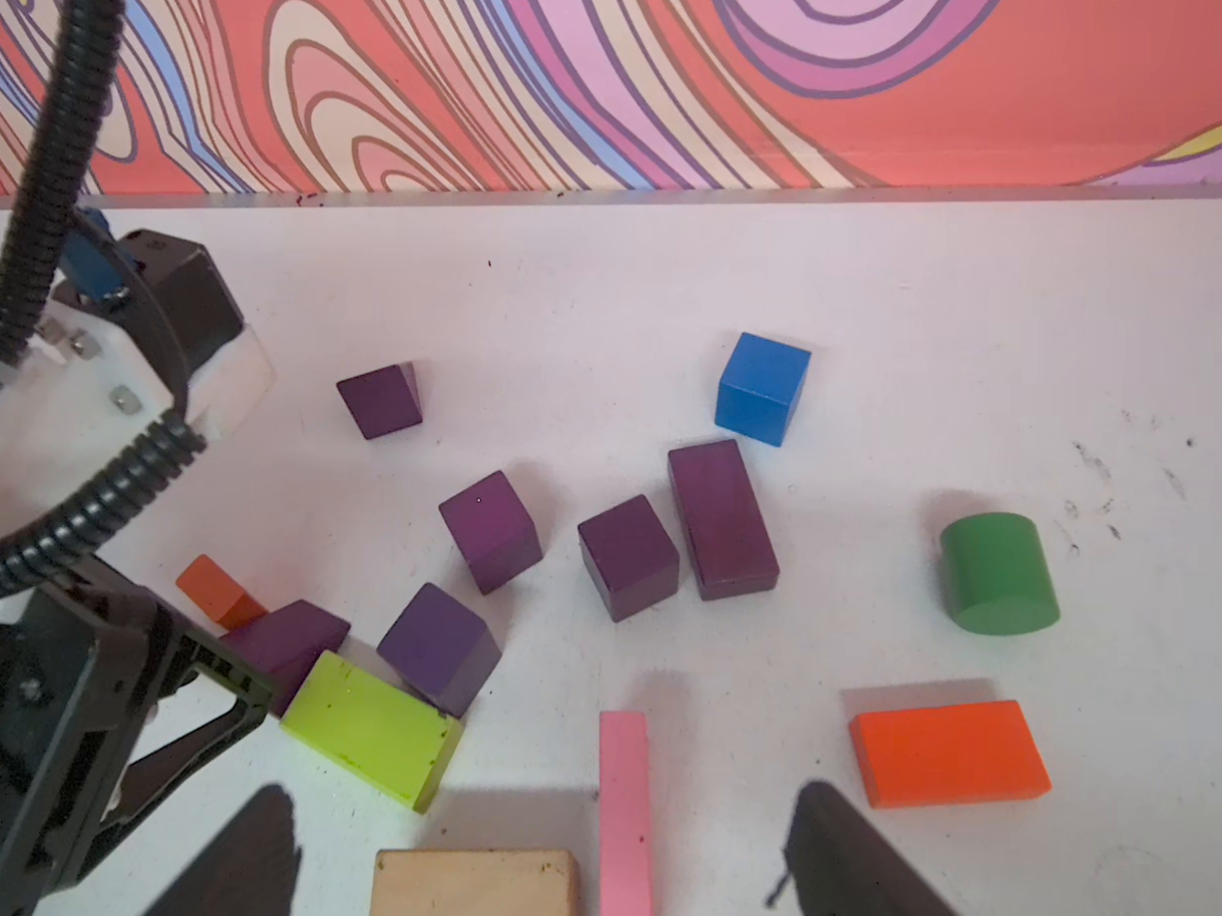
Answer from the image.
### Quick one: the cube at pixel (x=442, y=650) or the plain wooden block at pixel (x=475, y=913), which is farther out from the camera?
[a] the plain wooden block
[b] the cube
b

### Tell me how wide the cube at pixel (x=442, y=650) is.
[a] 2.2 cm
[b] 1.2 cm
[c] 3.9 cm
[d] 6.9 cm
c

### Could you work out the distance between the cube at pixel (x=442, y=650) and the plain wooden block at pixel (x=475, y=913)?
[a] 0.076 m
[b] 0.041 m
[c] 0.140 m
a

